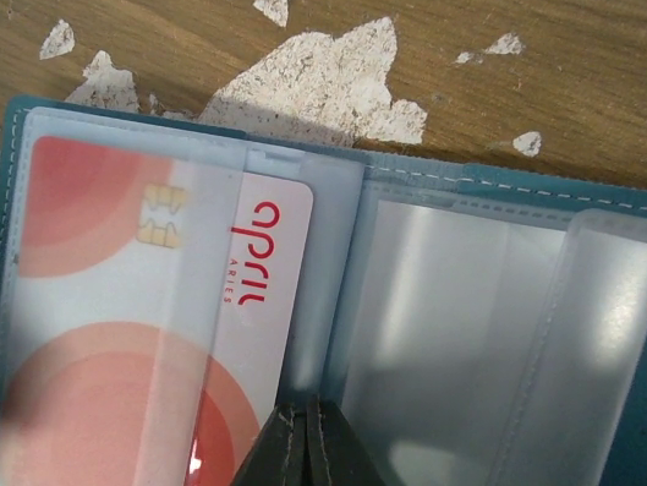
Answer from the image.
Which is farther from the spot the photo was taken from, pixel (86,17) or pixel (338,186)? pixel (86,17)
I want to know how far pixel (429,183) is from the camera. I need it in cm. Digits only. 8.5
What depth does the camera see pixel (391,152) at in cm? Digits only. 9.4
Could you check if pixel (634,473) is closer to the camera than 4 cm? nope
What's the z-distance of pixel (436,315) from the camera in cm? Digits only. 8.3
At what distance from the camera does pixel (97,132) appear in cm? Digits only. 8.8
